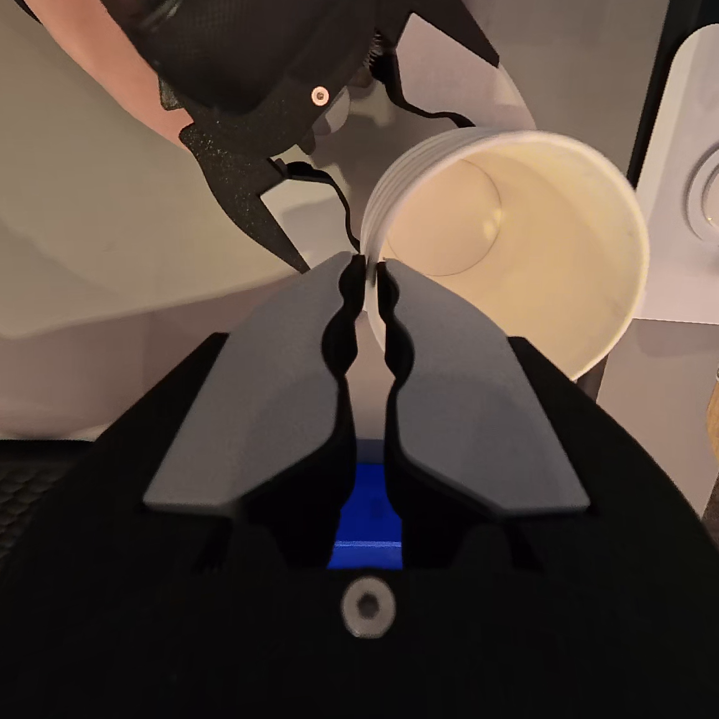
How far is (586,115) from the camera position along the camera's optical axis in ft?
1.004

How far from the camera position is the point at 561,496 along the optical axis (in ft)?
0.220

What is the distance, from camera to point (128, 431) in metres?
0.076

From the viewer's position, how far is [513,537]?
0.064 meters

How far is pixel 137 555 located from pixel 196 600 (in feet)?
0.043

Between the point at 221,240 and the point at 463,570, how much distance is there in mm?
322

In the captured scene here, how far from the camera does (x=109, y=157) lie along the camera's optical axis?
0.301 m

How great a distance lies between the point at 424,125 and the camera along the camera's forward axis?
302 millimetres

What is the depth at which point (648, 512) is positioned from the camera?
2.56 inches

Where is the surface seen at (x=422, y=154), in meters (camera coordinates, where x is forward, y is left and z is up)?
(0.137, -0.021, 0.068)

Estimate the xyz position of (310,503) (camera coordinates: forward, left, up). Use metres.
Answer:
(0.073, 0.007, -0.021)

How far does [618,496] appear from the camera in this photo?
6.7 centimetres

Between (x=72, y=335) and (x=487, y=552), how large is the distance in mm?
387

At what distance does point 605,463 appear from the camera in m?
0.071

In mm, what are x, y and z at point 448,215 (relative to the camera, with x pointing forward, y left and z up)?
(186, -39, 65)
